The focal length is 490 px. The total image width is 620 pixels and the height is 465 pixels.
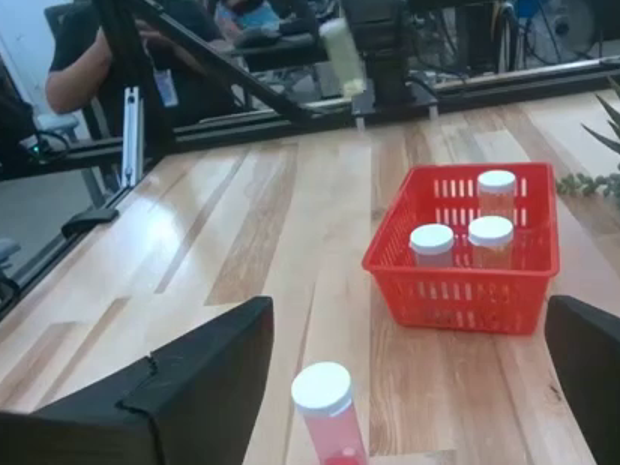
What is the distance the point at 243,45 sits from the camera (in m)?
1.257

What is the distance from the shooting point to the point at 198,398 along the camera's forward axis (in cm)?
7.2

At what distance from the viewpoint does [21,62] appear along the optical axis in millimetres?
3735

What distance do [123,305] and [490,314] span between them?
0.986ft

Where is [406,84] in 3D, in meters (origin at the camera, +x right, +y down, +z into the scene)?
(0.140, -0.213, 0.690)

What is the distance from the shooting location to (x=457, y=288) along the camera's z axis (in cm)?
27.8

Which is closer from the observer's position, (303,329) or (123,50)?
(303,329)

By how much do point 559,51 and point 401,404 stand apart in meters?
3.701

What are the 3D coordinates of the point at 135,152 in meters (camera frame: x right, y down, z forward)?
(-0.245, -0.115, 0.724)

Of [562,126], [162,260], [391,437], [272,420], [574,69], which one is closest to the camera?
[391,437]

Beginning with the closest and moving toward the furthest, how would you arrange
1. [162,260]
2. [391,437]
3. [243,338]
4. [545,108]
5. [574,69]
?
1. [243,338]
2. [391,437]
3. [162,260]
4. [545,108]
5. [574,69]

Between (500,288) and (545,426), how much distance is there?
7.5cm

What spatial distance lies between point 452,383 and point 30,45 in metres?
4.265

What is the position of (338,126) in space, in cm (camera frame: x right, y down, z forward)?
(4.6, -16.2, 74.4)

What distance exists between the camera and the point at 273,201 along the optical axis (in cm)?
55.3

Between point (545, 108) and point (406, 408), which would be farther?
point (545, 108)

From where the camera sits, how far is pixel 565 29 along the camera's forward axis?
321.4cm

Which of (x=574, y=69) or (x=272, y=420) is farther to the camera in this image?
(x=574, y=69)

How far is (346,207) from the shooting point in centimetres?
49.9

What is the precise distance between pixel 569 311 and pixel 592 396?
0.64 inches

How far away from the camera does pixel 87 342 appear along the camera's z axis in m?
0.390

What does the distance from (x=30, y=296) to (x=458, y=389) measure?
401 mm

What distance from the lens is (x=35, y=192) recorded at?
3312mm
